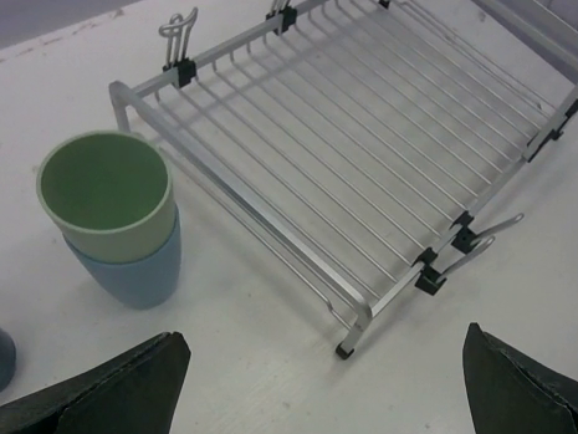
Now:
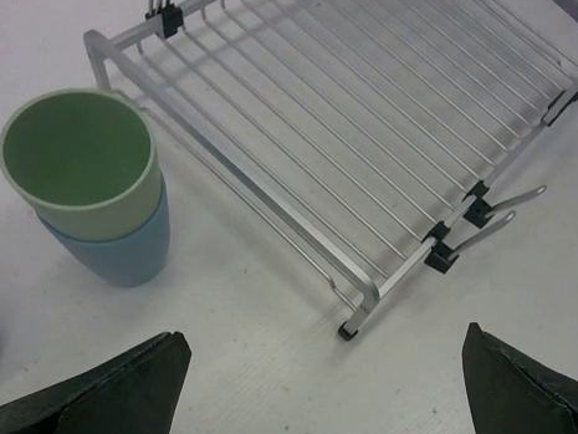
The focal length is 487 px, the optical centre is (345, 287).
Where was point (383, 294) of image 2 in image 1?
[376, 312]
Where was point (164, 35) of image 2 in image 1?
[179, 85]
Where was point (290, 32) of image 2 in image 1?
[291, 81]
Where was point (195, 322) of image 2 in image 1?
[202, 342]
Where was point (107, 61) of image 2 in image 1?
[128, 108]
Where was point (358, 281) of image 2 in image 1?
[352, 301]
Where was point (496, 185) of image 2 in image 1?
[481, 216]
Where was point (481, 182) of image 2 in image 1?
[466, 212]
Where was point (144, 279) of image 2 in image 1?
[156, 301]
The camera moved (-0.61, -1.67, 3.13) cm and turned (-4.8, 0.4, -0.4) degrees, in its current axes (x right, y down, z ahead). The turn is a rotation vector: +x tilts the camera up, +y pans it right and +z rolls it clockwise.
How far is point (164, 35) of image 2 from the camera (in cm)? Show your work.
Same point in image 1: (179, 85)
Lens distortion: small
Corrected for the turn = (179, 85) rotated by (4.8, -0.4, 0.4) degrees = (170, 34)
Disparity in x = 170 - 164 = 6 px, too small to triangulate
Depth ≈ 42.0 cm
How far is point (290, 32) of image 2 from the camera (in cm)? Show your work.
Same point in image 1: (291, 81)
Lens distortion: small
Corrected for the turn = (291, 81) rotated by (4.8, -0.4, 0.4) degrees = (287, 30)
Disparity in x = 287 - 290 = -3 px, too small to triangulate
Depth ≈ 52.1 cm
